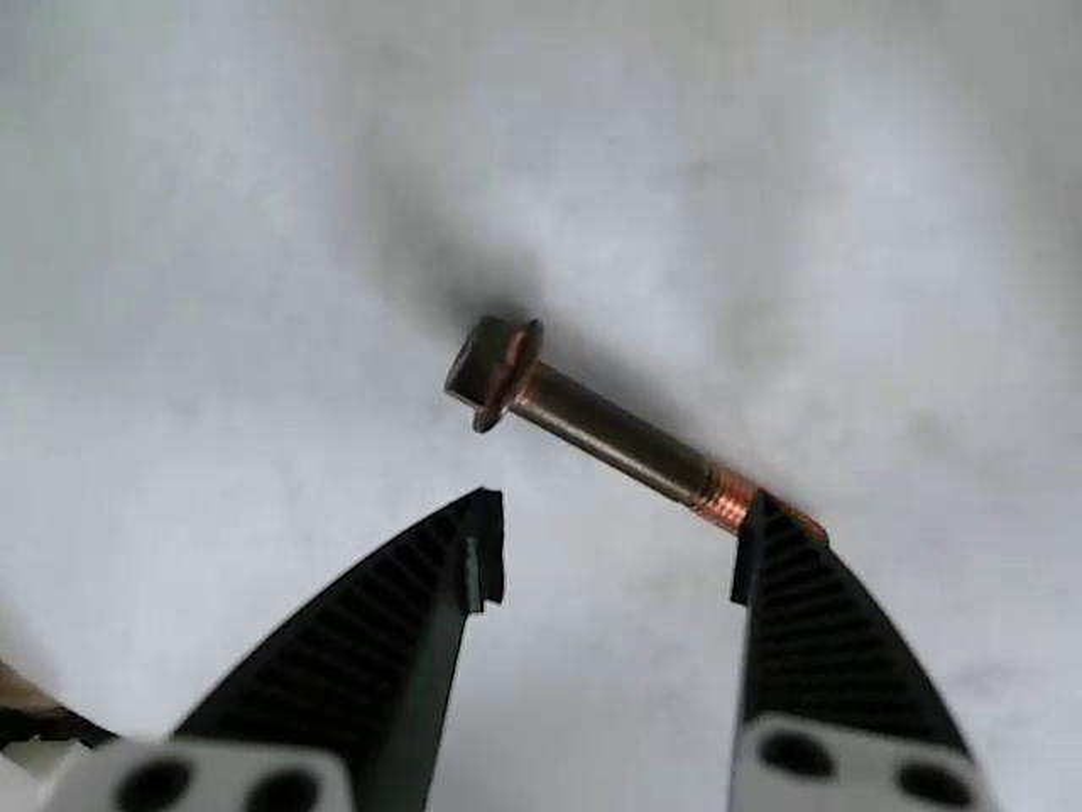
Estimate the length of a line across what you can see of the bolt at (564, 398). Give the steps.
Physical size ≈ 5.0 cm
Edges: (456, 355), (709, 457)
Apparent size = √((709 - 456)² + (457 - 355)²) = 273 px
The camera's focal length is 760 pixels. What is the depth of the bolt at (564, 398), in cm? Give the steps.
Depth = focal length × physical size / apparent size = 760 × 5.0 / 273 = 13.9 cm
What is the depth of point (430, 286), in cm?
13.8
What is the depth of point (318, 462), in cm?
15.8
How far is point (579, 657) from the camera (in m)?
0.175
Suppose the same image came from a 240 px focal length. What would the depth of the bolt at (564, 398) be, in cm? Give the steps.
Depth = focal length × physical size / apparent size = 240 × 5.0 / 273 = 4.4 cm
